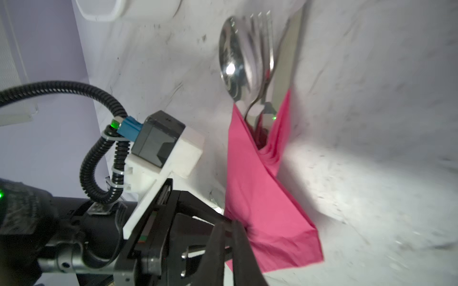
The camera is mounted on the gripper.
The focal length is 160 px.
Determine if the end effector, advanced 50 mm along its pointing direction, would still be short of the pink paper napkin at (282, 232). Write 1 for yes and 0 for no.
0
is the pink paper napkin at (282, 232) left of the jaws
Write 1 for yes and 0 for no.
0
